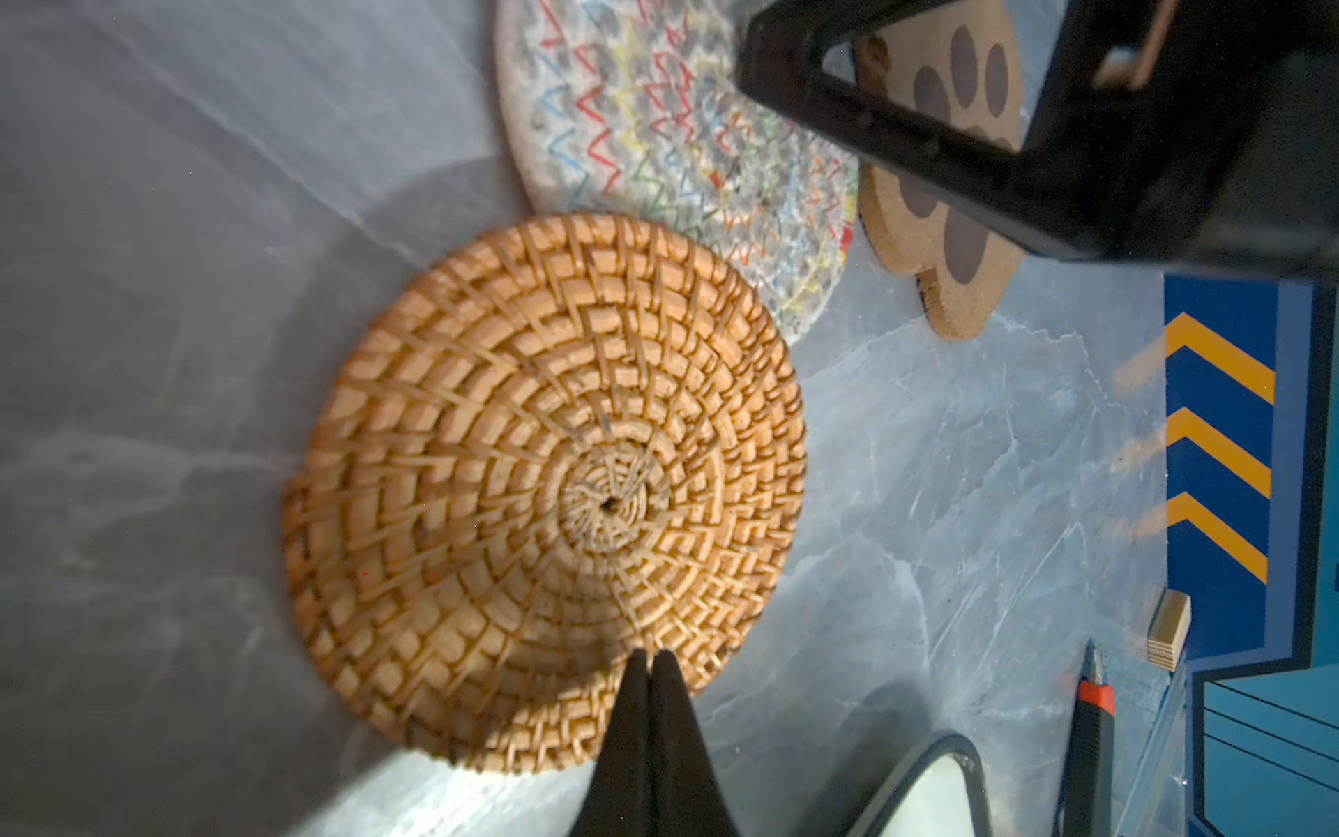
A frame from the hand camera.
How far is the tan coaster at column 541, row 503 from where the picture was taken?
~3.5 inches

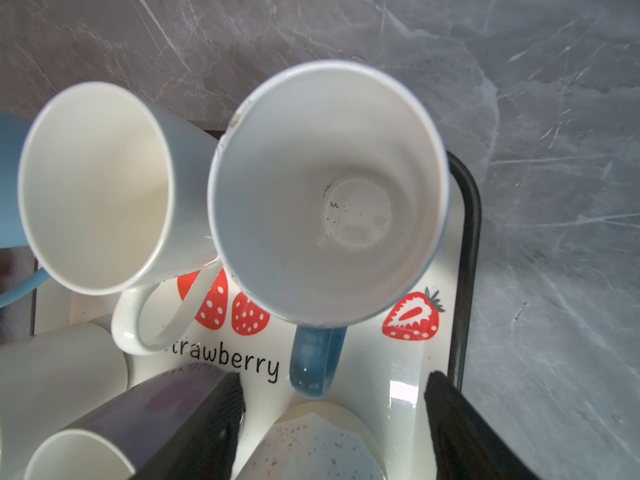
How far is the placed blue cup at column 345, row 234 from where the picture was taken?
~7.3 inches

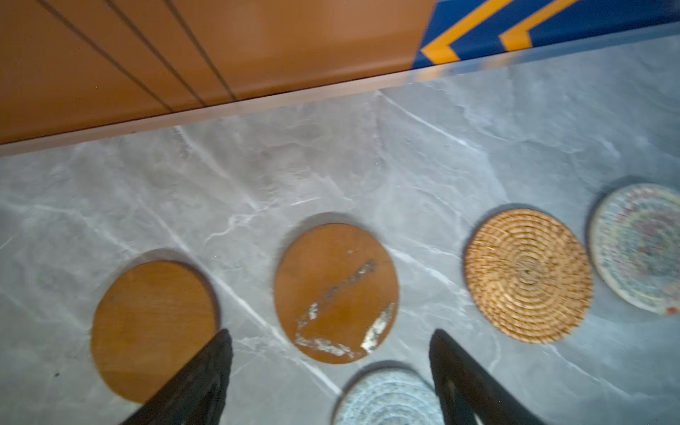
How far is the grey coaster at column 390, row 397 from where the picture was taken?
~7.9 inches

